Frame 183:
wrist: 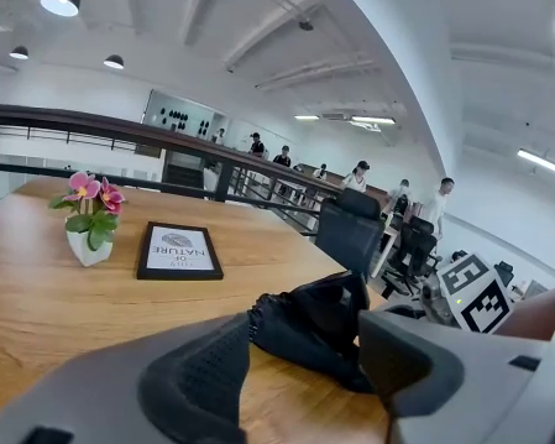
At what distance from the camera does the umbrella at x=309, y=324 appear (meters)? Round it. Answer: Seen from the camera, the umbrella at x=309, y=324 lies at a depth of 0.2 metres.
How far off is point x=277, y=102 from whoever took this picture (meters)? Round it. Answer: The distance from the camera to point x=277, y=102 is 5.4 metres.
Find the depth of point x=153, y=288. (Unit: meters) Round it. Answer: Judging by eye, point x=153, y=288 is 0.3 metres from the camera.
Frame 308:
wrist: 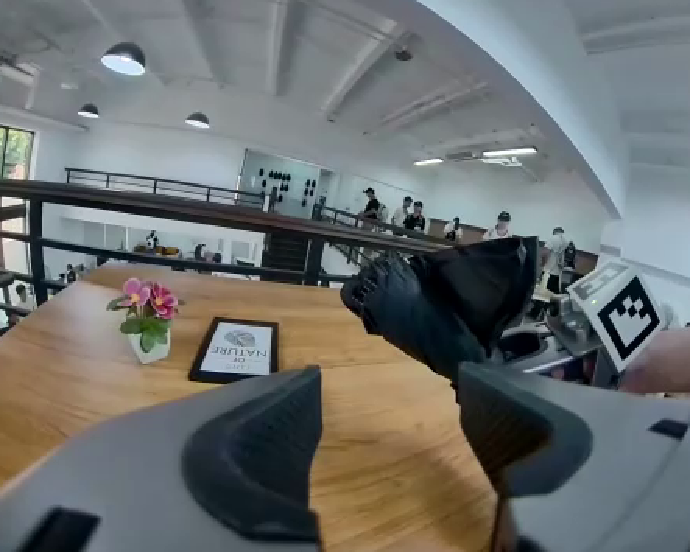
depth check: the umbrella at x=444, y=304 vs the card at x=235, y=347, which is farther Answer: Of the two, the umbrella at x=444, y=304 and the card at x=235, y=347, the farther is the card.
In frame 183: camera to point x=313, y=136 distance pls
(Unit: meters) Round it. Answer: Point x=313, y=136 is at a depth of 5.3 metres.
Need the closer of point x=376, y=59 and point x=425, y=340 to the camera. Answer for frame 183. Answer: Of point x=376, y=59 and point x=425, y=340, the camera is closer to point x=425, y=340.
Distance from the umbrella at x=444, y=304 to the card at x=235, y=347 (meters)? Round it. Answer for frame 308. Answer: A string stretched from the card at x=235, y=347 to the umbrella at x=444, y=304 would measure 0.4 metres.
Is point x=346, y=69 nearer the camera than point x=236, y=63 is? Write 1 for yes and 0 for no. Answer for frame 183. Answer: 1
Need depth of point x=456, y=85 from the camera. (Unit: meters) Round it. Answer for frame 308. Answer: Point x=456, y=85 has a depth from the camera of 2.6 metres.
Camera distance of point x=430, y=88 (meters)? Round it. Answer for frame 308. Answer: The distance from the camera to point x=430, y=88 comes out to 2.9 metres.
